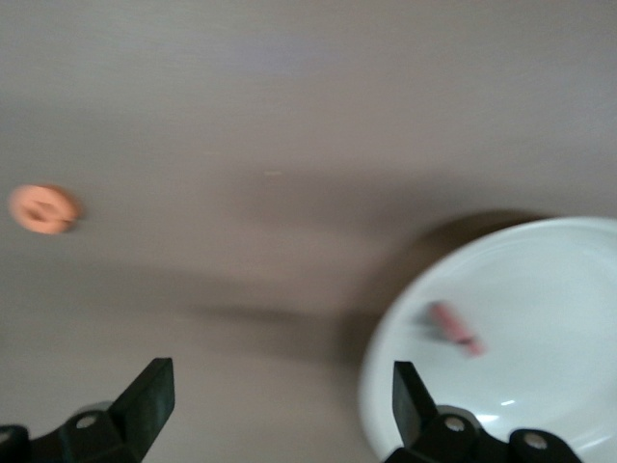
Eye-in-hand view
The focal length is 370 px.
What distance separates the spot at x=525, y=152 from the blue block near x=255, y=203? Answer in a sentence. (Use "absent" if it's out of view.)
absent
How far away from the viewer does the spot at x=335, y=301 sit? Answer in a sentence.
The spot at x=335, y=301 appears at a camera distance of 22.3 centimeters.
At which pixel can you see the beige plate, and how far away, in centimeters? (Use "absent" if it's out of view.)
x=521, y=288, 22.1 centimeters
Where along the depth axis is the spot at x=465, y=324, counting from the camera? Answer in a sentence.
The z-distance from the camera to the spot at x=465, y=324 is 22.7 centimeters.
